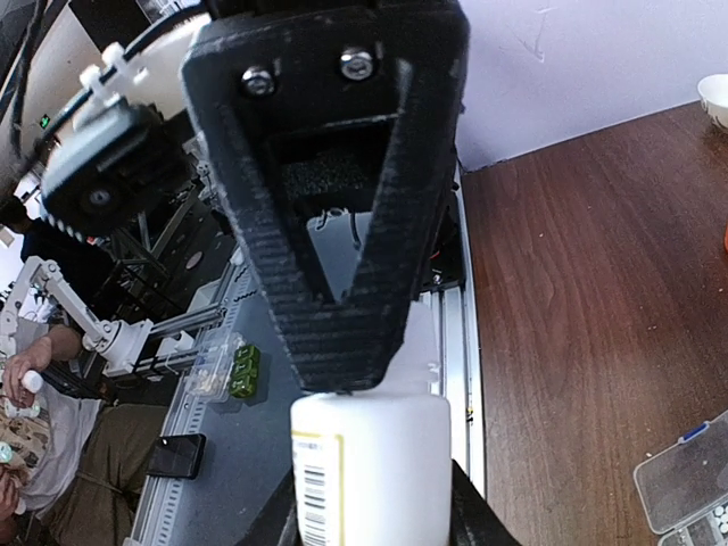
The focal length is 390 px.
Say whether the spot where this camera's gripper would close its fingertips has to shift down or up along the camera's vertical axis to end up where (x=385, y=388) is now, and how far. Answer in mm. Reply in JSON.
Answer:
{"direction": "up", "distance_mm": 34}

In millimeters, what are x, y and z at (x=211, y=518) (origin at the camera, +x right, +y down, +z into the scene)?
(-221, 346, 431)

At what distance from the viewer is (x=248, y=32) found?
0.061m

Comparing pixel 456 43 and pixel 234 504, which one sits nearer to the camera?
pixel 456 43

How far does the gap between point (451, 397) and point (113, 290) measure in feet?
9.053

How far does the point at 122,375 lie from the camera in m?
0.802

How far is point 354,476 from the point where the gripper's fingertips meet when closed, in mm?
40

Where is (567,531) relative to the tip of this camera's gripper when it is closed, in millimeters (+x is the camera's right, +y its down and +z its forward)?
(167, 169, 155)

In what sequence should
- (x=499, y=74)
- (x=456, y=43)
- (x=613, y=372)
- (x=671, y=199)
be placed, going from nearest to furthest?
(x=456, y=43) → (x=613, y=372) → (x=671, y=199) → (x=499, y=74)

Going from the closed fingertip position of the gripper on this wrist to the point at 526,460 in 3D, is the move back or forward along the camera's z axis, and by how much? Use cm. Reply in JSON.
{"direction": "forward", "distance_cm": 22.1}

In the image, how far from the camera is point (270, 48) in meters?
0.062

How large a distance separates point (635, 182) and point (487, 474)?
1.409 feet

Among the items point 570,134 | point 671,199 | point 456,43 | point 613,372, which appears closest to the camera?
point 456,43

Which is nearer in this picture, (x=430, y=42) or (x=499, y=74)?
(x=430, y=42)

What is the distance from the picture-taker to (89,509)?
608 mm

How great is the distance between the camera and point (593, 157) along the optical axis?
0.520 metres

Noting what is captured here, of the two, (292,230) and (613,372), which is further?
(613,372)

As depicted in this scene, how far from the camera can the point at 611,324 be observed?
35.1cm

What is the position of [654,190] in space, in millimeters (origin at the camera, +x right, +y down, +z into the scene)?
(386, -108, 417)

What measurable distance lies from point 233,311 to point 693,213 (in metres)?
0.798

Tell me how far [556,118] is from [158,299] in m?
3.033

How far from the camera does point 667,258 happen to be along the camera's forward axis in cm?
35.4

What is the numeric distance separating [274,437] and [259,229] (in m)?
0.489

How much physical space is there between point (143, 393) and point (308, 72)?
0.938 m

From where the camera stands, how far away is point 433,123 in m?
0.064

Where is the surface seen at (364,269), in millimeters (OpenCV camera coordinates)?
(-1, 0, 63)

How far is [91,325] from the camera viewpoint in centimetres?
75.4
